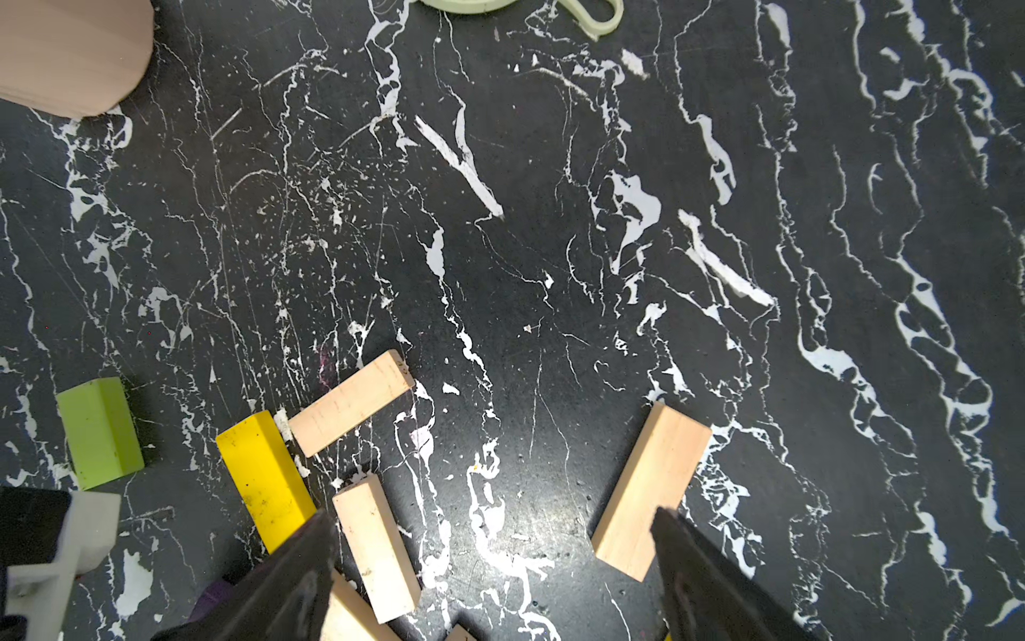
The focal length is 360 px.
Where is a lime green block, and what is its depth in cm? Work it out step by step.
Location: (94, 404)
Edge pixels: (87, 382), (112, 479)
Apparent span = sqrt((112 - 87)^2 + (479 - 382)^2) = 100 px
True span: about 5.9 cm
Depth = focal length * true span / apparent span = 360 * 5.9 / 100 = 21.2 cm
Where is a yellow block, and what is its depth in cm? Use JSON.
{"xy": [265, 475], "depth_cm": 21.9}
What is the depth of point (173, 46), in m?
0.242
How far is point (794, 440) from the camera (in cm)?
21.0
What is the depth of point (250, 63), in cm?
23.8
